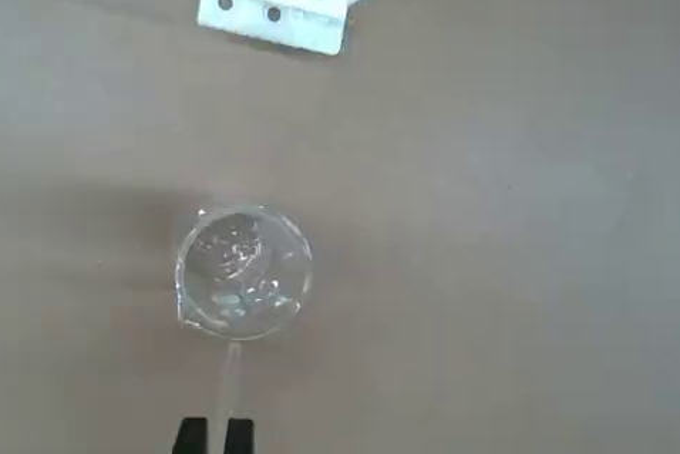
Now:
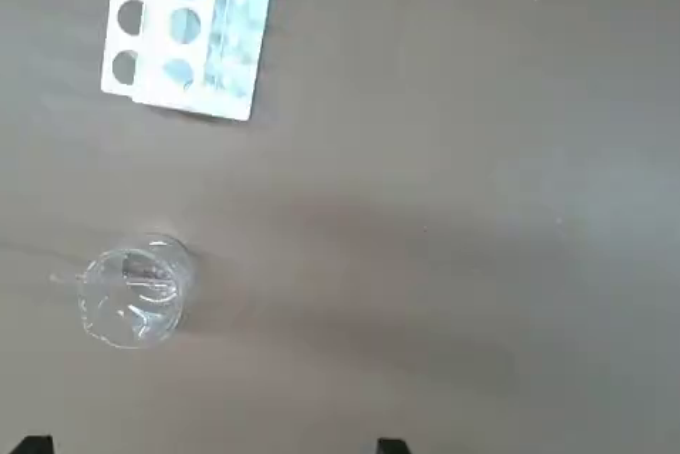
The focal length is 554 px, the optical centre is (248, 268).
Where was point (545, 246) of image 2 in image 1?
[616, 205]
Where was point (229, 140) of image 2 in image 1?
[310, 78]
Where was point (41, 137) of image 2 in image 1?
[67, 63]
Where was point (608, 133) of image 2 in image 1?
[679, 86]
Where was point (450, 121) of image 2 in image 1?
[541, 68]
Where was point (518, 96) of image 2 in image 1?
[605, 43]
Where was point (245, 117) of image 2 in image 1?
[334, 51]
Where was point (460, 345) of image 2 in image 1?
[534, 311]
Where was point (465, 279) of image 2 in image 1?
[544, 241]
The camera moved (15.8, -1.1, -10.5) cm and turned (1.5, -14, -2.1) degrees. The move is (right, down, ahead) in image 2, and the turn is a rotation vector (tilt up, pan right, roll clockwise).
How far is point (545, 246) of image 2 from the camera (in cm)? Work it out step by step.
Match in image 1: (616, 205)
Lens distortion: small
Corrected for the turn = (616, 205) rotated by (-1.5, 14, 2.1) degrees = (856, 226)
Shift in x = 856 - 545 = 311 px
Pixels from centre = 856 - 248 = 608 px
Depth = (focal length · move right - pixels from centre · move ahead) / shift = (554 · 15.8 - 608 · (-10.5)) / 311 = (8753.2 - (-6384)) / 311 = 15137.2 / 311 = 48.7 cm
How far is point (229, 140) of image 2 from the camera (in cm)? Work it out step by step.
Match in image 1: (310, 78)
Lens distortion: small
Corrected for the turn = (310, 78) rotated by (-1.5, 14, 2.1) degrees = (460, 88)
Shift in x = 460 - 229 = 231 px
Pixels from centre = 460 - 248 = 212 px
Depth = (focal length · move right - pixels from centre · move ahead) / shift = (554 · 15.8 - 212 · (-10.5)) / 231 = (8753.2 - (-2226)) / 231 = 10979.2 / 231 = 47.5 cm
